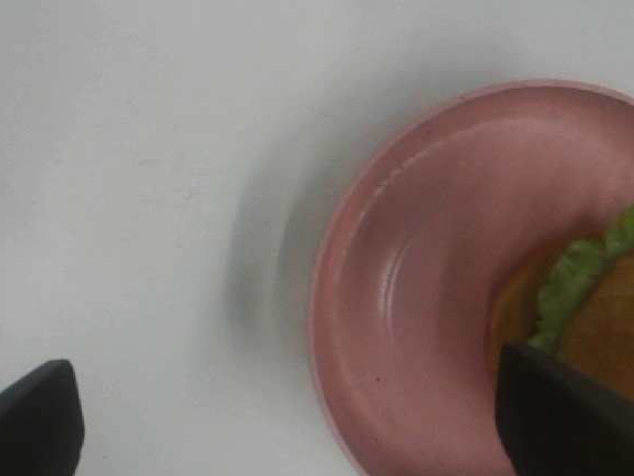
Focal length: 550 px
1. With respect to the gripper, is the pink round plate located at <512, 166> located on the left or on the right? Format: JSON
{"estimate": "right"}
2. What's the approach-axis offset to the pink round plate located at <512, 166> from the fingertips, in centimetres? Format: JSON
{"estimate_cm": 14.2}
